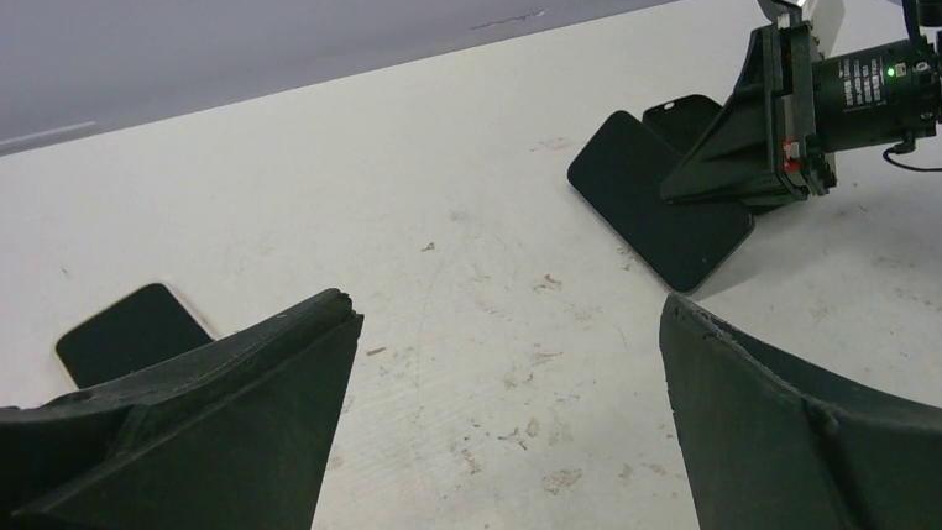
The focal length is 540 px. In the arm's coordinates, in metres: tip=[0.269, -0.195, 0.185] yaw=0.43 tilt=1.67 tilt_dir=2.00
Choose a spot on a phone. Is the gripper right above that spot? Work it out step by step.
Phone: pixel (144, 331)
Where the gripper would land: (513, 514)
Gap right in the picture: about -0.240 m
Gap up in the picture: about 0.105 m
Picture right, in the arm's axes = (cos(yaw), sin(yaw)) = (cos(0.43), sin(0.43)) = (0.909, 0.417)
Picture up, in the arm's axes = (-sin(yaw), cos(yaw)) = (-0.417, 0.909)
Move = gap right * picture right + gap up * picture up = -0.240 * (0.909, 0.417) + 0.105 * (-0.417, 0.909) = (-0.262, -0.005) m
New position = tip + move = (0.269, -0.195) + (-0.262, -0.005) = (0.007, -0.200) m
Length of the move = sqrt((-0.262)^2 + (-0.005)^2) = 0.262 m
Lined up (within 0.02 m)? 0.262 >= 0.02, so no
